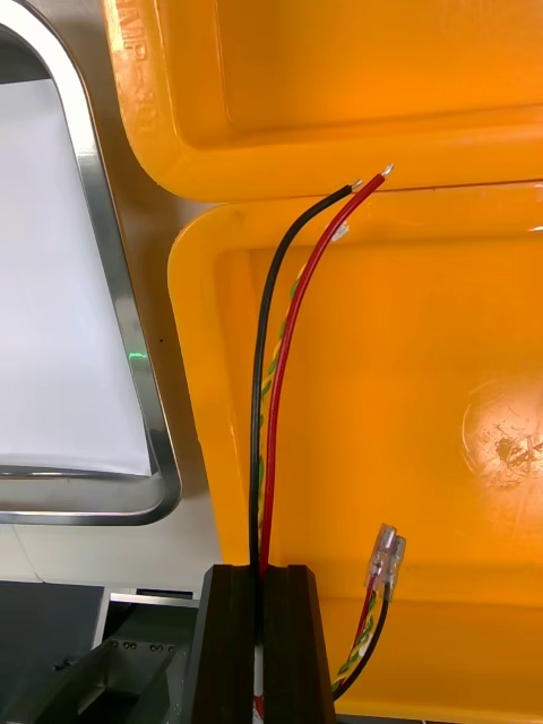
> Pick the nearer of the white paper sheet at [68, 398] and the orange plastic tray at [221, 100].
The orange plastic tray, by the look of it.
